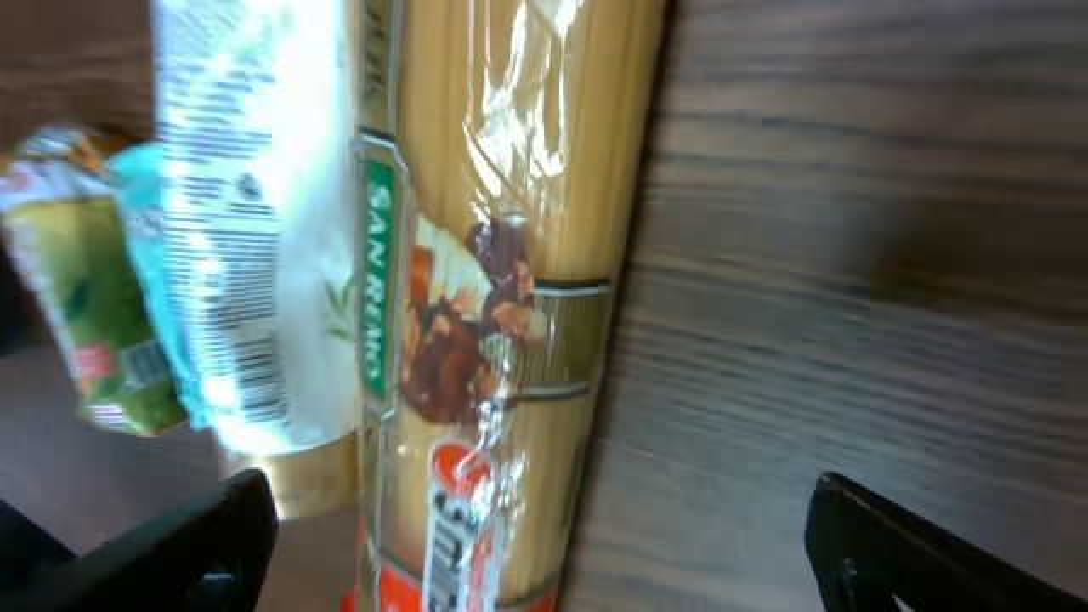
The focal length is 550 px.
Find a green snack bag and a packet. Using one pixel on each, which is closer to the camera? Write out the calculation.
Green snack bag: at (58, 213), depth ≈ 22.3 cm
Packet: at (504, 104), depth ≈ 11.5 cm
Compare the depths: 11.5 < 22.3
Answer: packet
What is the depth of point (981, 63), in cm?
10.1
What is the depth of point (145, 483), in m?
0.380
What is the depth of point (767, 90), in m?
0.119
